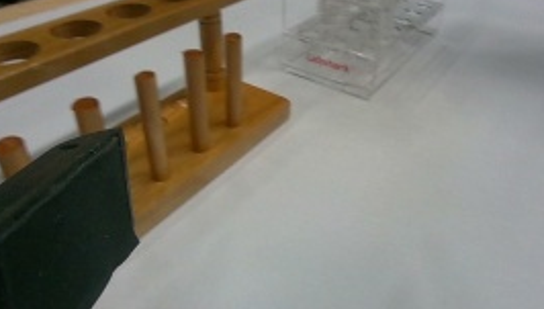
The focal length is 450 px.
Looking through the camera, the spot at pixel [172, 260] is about 8 inches away.
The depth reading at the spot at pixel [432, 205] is 9 inches.
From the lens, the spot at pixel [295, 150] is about 11 inches away.
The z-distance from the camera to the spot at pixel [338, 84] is 13 inches.
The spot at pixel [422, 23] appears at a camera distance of 16 inches.
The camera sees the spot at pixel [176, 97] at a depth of 11 inches.
